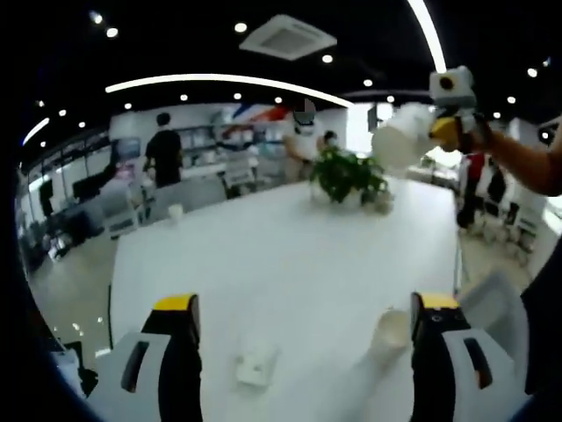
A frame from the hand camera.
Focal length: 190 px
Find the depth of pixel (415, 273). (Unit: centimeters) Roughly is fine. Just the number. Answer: 46
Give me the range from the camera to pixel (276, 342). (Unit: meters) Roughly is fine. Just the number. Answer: 0.30
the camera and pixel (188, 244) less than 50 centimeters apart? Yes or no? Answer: No.
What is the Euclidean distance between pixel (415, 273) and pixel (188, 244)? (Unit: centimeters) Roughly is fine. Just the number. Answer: 79
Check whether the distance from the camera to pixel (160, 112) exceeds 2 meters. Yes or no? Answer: Yes.
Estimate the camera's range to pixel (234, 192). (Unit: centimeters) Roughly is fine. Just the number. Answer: 296
